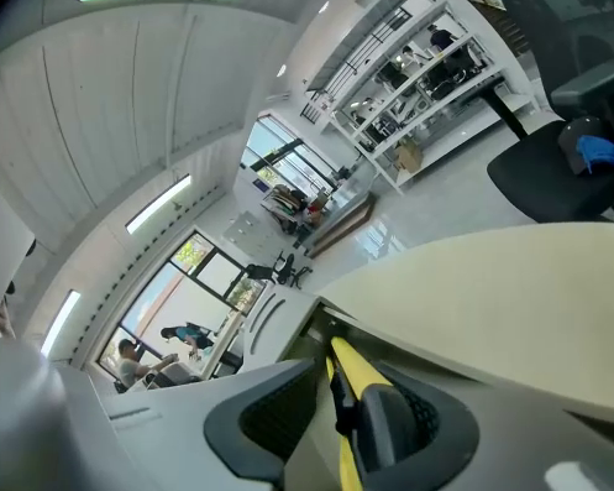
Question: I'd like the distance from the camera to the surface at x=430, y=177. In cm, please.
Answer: The camera is 193.3 centimeters from the surface at x=430, y=177.

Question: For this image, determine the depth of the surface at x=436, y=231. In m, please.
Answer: It's roughly 1.291 meters from the lens.

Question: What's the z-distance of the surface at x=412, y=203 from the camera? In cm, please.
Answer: Depth: 194.6 centimeters.

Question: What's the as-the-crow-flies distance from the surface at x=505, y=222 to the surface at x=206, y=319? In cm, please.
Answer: Around 483.6 centimeters, point to point.

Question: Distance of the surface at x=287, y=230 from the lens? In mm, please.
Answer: That's 5006 millimeters.

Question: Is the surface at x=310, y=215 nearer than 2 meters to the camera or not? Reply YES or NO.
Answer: NO

